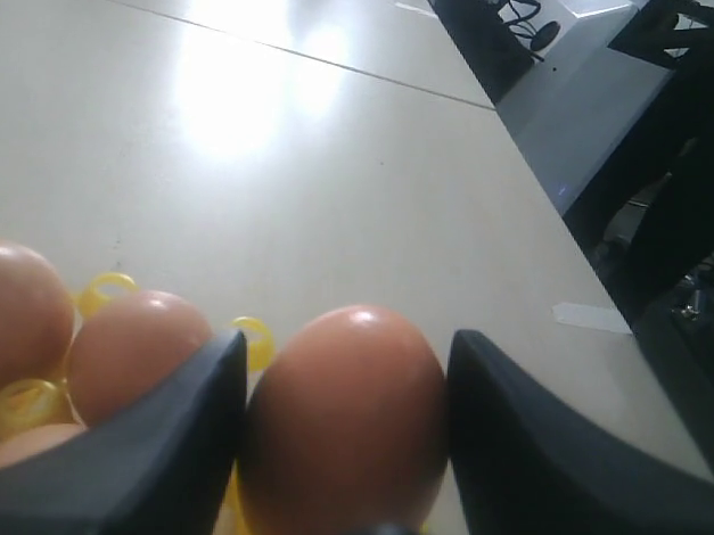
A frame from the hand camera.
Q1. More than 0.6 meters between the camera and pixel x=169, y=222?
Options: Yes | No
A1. No

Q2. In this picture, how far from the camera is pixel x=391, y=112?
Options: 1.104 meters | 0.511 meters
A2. 0.511 meters

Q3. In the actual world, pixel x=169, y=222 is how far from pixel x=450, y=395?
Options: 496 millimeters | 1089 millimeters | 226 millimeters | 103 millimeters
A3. 226 millimeters

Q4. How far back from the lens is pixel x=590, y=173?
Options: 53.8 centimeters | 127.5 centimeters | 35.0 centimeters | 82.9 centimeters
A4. 127.5 centimeters

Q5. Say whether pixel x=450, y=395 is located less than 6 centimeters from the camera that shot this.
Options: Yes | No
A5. No

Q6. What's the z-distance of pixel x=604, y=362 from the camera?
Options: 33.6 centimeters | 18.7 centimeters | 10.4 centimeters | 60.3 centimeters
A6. 33.6 centimeters

